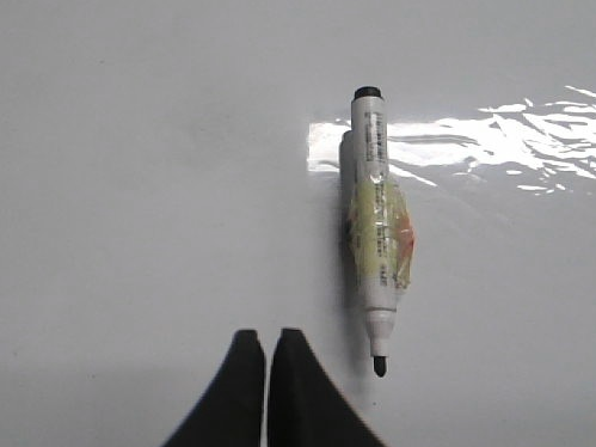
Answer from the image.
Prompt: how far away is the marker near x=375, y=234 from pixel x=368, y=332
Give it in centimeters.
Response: 4.1

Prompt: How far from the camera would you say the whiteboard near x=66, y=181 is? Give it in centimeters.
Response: 27.9

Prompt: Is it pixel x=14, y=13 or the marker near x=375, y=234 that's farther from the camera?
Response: pixel x=14, y=13

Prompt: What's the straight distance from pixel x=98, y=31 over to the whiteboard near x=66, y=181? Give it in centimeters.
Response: 8.8

